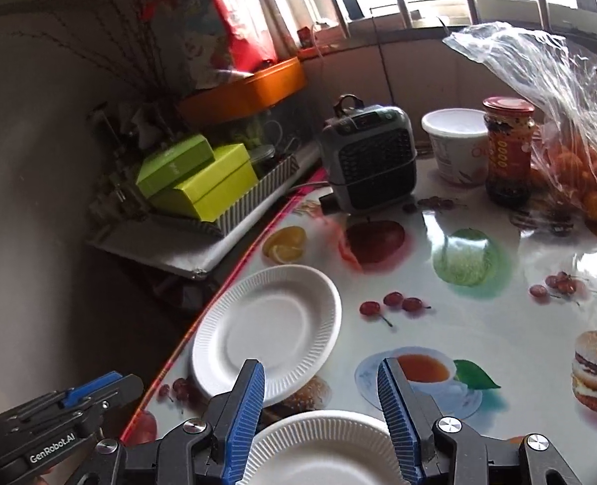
Prompt: Range to the point at (404, 343)? A rough figure will do.
Response: 10in.

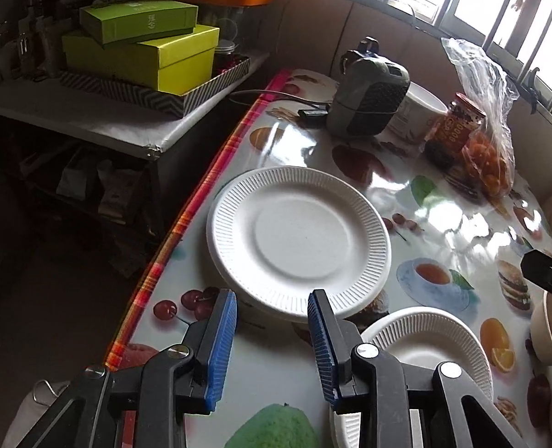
Prompt: Range to the point at (363, 203)? A rough figure will do.
Response: 12in.

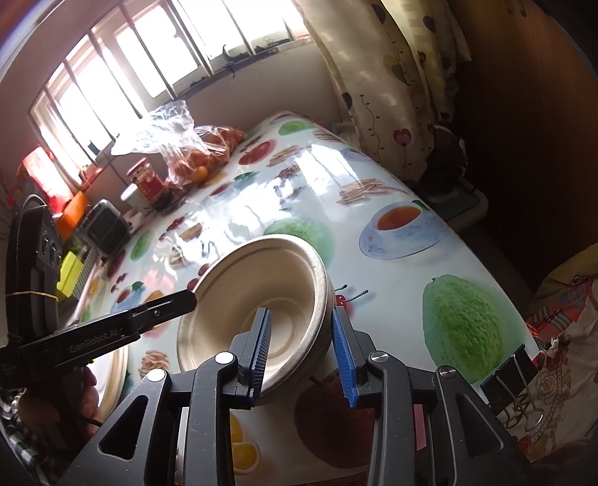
Prompt: Range to the point at (303, 64)? A rough figure will do.
Response: 21in.

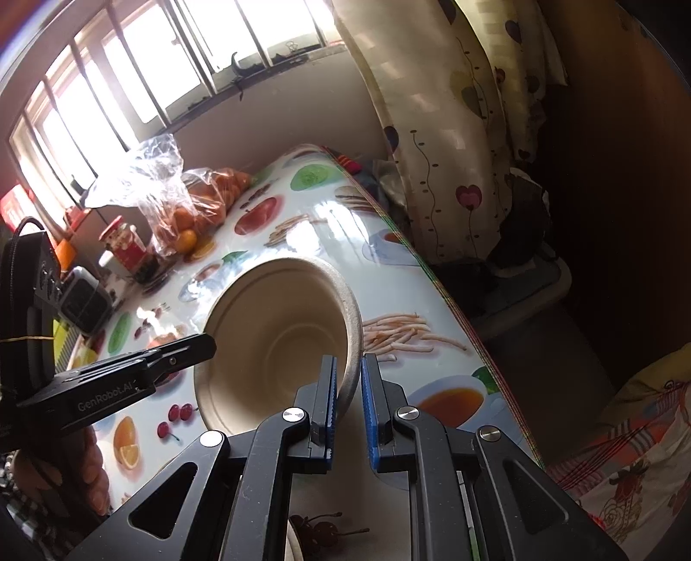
Prompt: Range to the point at (309, 184)? A rough figure will do.
Response: 14in.

